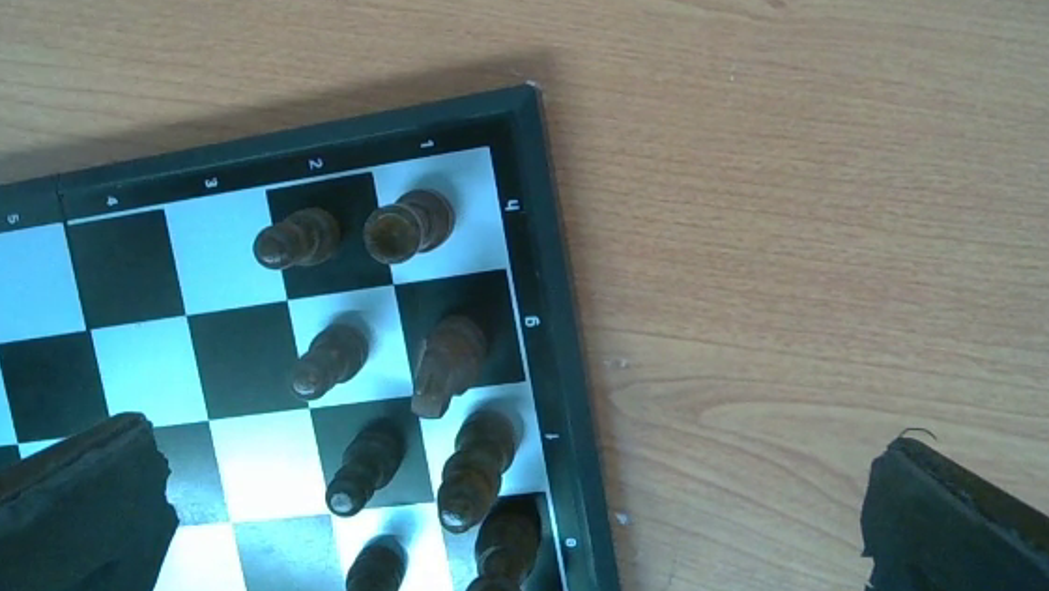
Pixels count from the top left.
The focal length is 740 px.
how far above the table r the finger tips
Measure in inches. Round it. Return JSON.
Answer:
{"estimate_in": 5}
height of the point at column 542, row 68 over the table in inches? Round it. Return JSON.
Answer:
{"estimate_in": 0}
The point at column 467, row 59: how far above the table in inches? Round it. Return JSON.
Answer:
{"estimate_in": 0}
